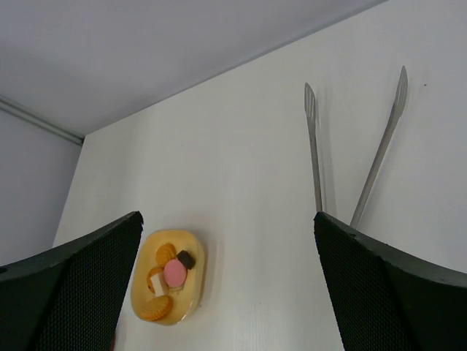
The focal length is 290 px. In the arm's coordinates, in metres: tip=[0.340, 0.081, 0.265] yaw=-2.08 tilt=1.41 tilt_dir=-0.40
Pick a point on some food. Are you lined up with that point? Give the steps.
Food: pixel (171, 274)
Spot straight below the gripper: (349, 282)
Offset right in the image ≈ -0.275 m
Offset up in the image ≈ 0.035 m
Image right, in the arm's axes = (cos(yaw), sin(yaw)) = (cos(-2.08), sin(-2.08)) = (-0.487, -0.873)
Image up, in the arm's axes = (-sin(yaw), cos(yaw)) = (0.873, -0.487)
Move = offset right * image right + offset up * image up = -0.275 * (-0.487, -0.873) + 0.035 * (0.873, -0.487) = (0.164, 0.223) m
Target = tip + move = (0.340, 0.081) + (0.164, 0.223) = (0.504, 0.304) m
Length of the move = sqrt(0.164^2 + 0.223^2) = 0.277 m
Lined up (within 0.02 m)? 0.277 >= 0.02, so no
